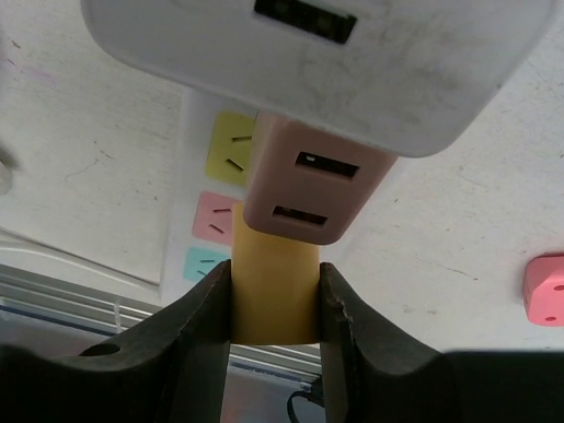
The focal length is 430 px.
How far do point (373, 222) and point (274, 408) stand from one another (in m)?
0.408

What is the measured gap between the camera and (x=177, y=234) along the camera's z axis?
0.195 meters

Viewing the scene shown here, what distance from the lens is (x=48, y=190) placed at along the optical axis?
0.232 m

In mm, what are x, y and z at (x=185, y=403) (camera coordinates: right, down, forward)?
(-19, 38, 83)

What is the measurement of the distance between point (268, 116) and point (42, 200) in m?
0.204

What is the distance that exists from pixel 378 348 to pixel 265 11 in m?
0.057

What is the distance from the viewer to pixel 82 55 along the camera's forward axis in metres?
0.162

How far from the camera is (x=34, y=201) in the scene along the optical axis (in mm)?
242

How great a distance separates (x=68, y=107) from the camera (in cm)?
18.4

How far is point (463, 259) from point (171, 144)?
164mm

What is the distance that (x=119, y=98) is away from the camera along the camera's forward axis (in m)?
0.176

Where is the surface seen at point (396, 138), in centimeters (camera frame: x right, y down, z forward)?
(1.7, -1.1, 6.4)

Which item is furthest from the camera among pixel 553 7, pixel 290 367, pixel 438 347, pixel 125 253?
pixel 290 367

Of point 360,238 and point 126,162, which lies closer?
point 126,162

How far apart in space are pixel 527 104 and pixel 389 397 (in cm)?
14.4

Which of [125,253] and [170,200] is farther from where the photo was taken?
[125,253]

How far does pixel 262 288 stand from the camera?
12.2 cm

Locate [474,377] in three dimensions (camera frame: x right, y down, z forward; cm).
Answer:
(1.5, 1.3, 3.2)

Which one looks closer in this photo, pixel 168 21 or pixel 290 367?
pixel 168 21

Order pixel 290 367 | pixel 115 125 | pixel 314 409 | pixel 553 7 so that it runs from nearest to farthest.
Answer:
1. pixel 553 7
2. pixel 115 125
3. pixel 290 367
4. pixel 314 409

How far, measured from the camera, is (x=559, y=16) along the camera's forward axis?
12.8 centimetres

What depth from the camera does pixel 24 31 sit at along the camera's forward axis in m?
0.158

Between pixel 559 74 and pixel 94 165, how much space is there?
19.8 centimetres
